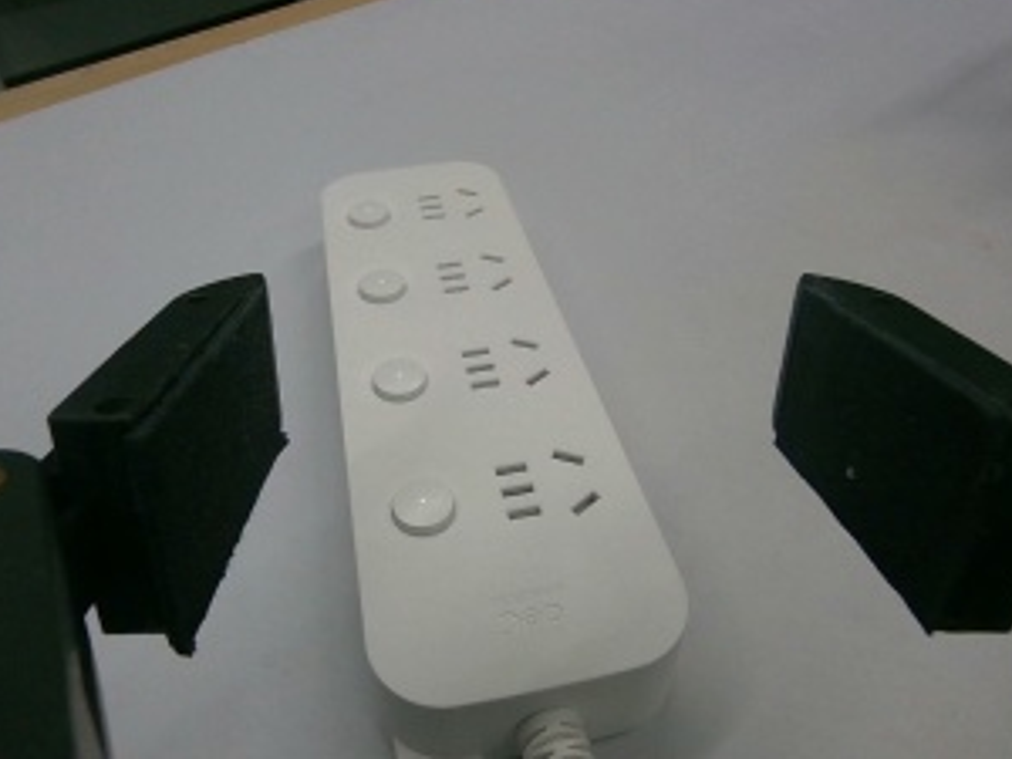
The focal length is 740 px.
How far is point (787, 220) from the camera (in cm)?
30.7
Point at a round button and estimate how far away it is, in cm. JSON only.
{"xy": [423, 504], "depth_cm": 17.2}
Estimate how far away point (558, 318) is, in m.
0.221
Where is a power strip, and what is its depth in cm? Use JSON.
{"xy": [517, 575], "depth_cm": 16.0}
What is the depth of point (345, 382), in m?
0.205
